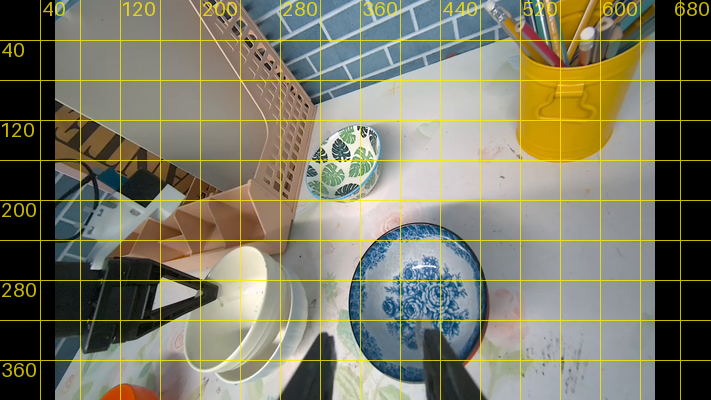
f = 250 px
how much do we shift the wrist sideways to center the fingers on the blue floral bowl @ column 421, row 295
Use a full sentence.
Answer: The arm's lateral step to align the jaws with the blue floral bowl @ column 421, row 295 is 4.8 centimetres right.
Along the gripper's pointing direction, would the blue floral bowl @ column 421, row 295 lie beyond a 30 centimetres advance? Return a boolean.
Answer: False
